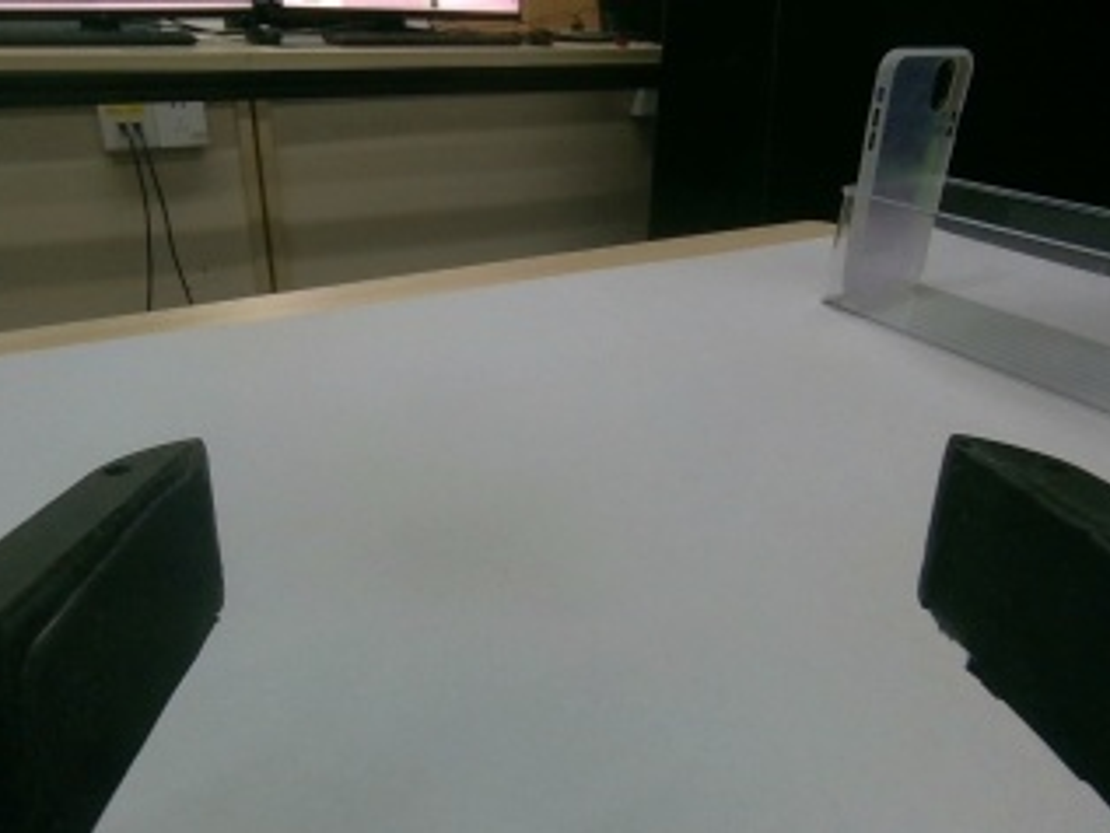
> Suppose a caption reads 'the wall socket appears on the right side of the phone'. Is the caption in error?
Yes.
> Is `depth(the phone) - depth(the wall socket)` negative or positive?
Negative.
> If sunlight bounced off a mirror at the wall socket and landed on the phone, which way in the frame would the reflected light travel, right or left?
Right.
